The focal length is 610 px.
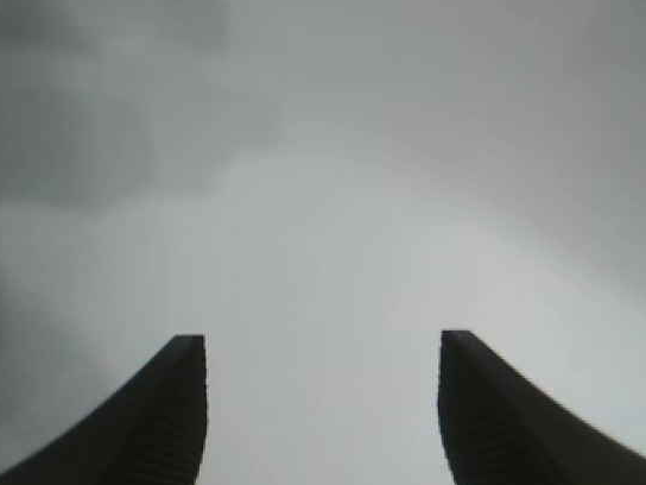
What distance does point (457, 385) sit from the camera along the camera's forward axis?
0.350ft

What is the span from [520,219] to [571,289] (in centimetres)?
5.0

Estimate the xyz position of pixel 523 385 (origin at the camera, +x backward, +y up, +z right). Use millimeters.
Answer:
(-95, -22, 30)

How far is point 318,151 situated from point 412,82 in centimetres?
6.0

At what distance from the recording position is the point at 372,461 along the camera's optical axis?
1.192ft

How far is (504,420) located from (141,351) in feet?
0.909

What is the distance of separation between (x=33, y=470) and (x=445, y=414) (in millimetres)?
71

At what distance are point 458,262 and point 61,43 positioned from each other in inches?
9.30

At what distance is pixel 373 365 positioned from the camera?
0.349 metres

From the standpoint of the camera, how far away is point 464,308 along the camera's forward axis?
342mm

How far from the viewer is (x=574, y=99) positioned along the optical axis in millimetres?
319

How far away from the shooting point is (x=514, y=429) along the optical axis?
3.26 inches

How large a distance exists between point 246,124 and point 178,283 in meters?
0.093

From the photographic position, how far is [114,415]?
0.295 ft

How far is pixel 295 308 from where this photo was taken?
33.7 cm

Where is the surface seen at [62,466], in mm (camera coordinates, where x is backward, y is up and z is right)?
(-77, -28, -33)

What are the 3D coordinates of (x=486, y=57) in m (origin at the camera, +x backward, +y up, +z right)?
(-0.312, 0.095, 0.083)

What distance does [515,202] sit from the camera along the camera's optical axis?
1.089 feet
